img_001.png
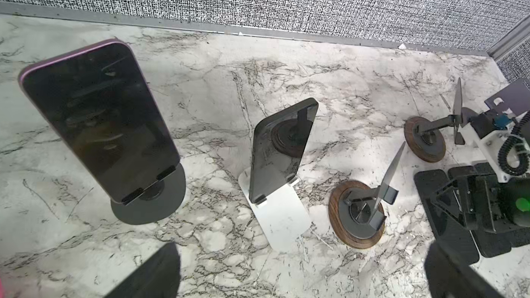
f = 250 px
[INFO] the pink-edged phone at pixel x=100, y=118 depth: 21cm
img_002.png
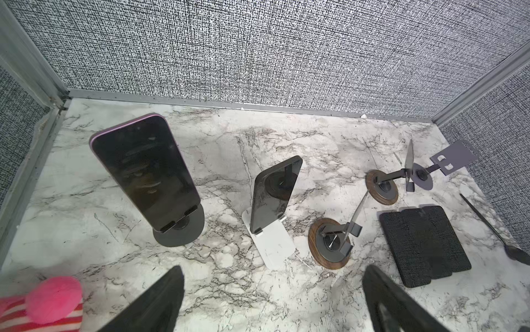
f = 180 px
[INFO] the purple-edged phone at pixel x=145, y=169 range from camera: 21cm
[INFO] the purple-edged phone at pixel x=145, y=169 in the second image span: 15cm
